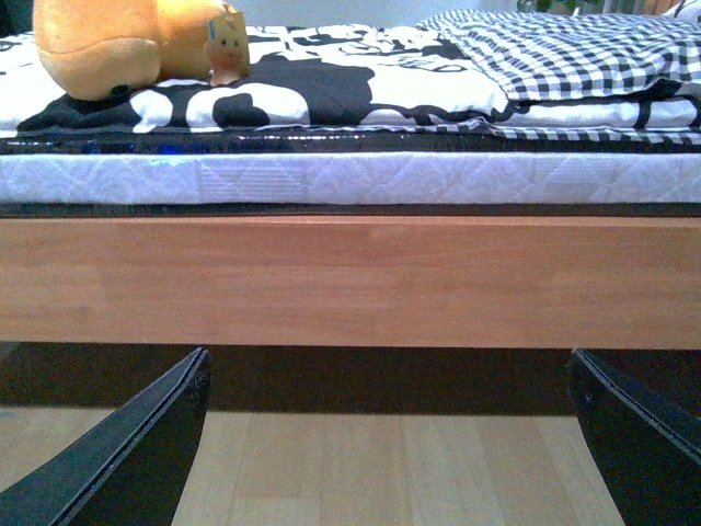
(1) I want the depth gap: how far behind the point at [647, 449] is the rail at [352, 278]?
Solution: 40cm
(2) Between the point at [275, 469] and the point at [689, 163], which is at greater depth?
Solution: the point at [275, 469]
(3) distance camera the point at [180, 487]
Solution: 9cm
(4) Tell me how far into the scene the point at [103, 70] sits, measured from the camera.
Solution: 43cm
(5) How far from the camera would you say the point at [198, 141] is?
Solution: 44cm
(6) what's the real distance the point at [689, 163] to the point at [647, 449]
Solution: 49cm
